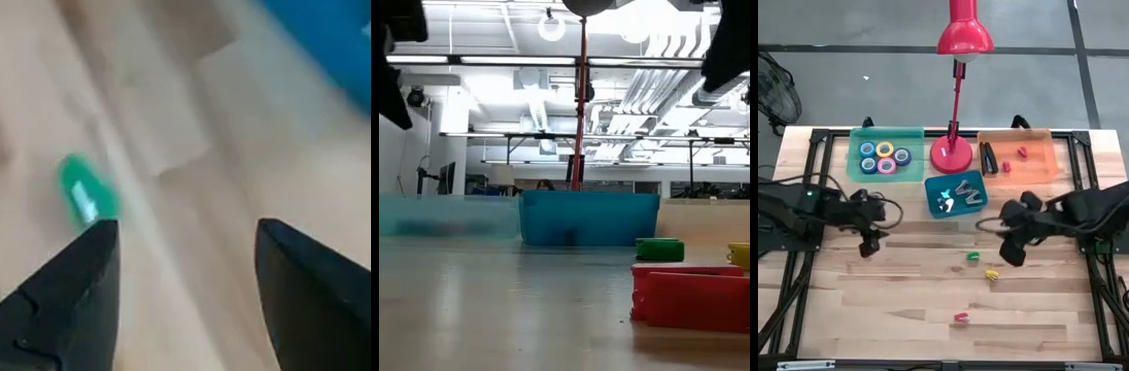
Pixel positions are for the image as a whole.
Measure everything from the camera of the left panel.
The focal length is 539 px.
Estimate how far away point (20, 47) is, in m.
0.32
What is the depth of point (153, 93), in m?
0.30
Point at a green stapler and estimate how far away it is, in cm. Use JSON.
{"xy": [86, 188], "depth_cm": 27.6}
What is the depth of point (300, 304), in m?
0.08
